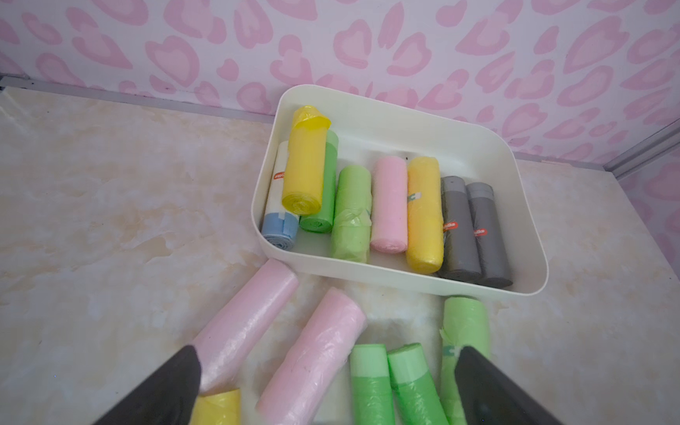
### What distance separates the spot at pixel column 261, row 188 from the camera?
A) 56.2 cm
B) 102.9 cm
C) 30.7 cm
C) 30.7 cm

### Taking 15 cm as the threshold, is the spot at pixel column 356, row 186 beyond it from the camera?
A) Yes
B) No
A) Yes

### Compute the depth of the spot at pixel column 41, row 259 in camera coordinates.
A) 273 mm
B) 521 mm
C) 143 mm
A) 273 mm

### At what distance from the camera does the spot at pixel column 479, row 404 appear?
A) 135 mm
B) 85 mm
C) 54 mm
B) 85 mm

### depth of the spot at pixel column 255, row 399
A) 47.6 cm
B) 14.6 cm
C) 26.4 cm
C) 26.4 cm

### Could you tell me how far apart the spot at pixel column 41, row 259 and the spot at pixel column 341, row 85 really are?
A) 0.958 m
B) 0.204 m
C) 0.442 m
C) 0.442 m

